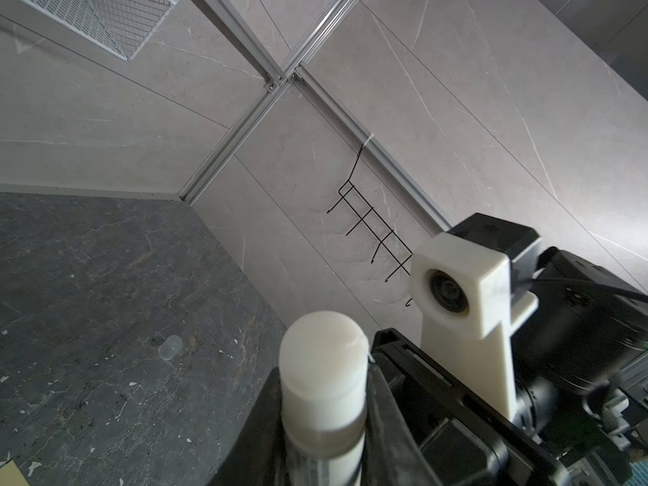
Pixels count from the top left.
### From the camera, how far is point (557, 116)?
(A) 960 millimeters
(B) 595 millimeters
(B) 595 millimeters

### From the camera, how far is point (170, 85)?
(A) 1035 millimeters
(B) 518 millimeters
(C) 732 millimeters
(B) 518 millimeters

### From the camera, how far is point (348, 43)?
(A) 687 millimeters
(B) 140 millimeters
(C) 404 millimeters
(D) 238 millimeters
(A) 687 millimeters

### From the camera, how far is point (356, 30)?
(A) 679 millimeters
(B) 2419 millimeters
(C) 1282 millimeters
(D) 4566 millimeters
(A) 679 millimeters

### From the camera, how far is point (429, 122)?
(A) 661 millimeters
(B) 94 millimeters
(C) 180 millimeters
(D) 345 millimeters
(A) 661 millimeters

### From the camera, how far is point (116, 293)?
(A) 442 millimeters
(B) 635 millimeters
(A) 442 millimeters

